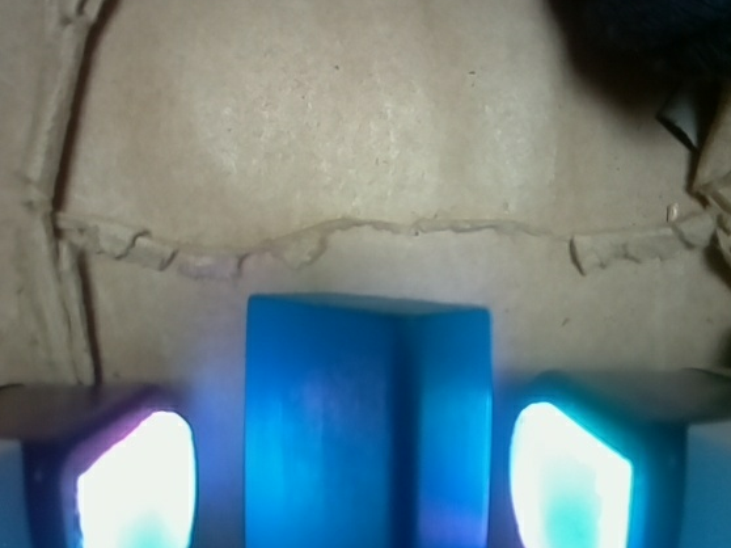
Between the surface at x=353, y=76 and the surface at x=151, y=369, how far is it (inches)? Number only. 2.7
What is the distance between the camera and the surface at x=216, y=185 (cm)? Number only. 8.3
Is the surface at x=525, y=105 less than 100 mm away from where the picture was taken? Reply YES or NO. YES
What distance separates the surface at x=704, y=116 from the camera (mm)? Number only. 83
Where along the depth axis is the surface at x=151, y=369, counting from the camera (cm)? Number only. 7.8
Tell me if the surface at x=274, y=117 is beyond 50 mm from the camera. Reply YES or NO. YES
